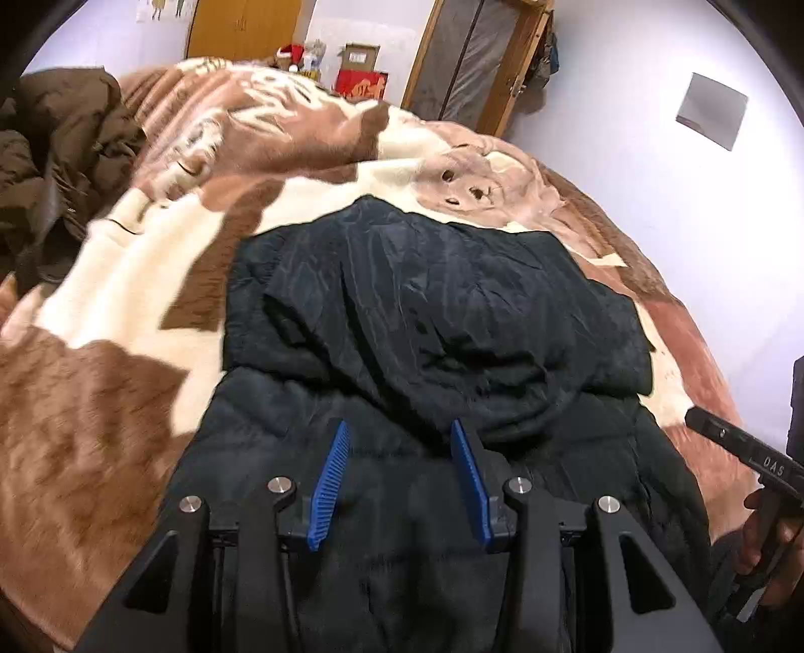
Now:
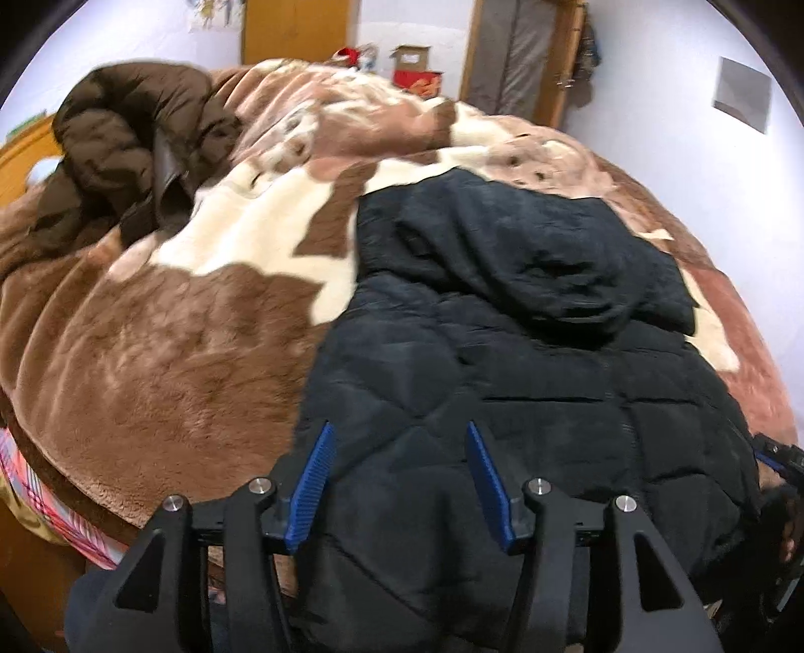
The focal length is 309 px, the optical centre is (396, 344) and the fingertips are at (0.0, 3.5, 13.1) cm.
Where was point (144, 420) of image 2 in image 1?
[39, 546]
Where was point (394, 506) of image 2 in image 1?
out of view
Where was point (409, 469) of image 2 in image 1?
out of view
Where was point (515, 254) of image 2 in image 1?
[423, 340]
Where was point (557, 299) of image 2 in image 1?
[477, 409]
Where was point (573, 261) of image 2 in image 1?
[505, 353]
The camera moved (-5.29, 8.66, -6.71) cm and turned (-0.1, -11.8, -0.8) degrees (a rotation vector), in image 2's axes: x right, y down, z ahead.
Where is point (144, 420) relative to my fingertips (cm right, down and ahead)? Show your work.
In image 1: (39, 546)
Lens distortion: too large to triangulate
Depth by eye ≈ 17.9 cm
Right of the camera ≈ -20.0 cm
Down from the camera ≈ 6.0 cm
Offset = (right, down, depth) - fingertips = (-20.0, 6.0, 17.9) - (0.0, 3.5, 13.1) = (-20.0, 2.5, 4.8) cm
Between the fingers? no
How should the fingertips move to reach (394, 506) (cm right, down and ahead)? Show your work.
In image 1: out of view, so can't triangulate
Depth by eye ≈ 12.9 cm
Right of the camera ≈ -0.1 cm
Down from the camera ≈ 7.5 cm
Offset = (right, down, depth) - fingertips = (-0.1, 7.5, 12.9) - (0.0, 3.5, 13.1) = (-0.1, 4.0, -0.2) cm
Between the fingers? no
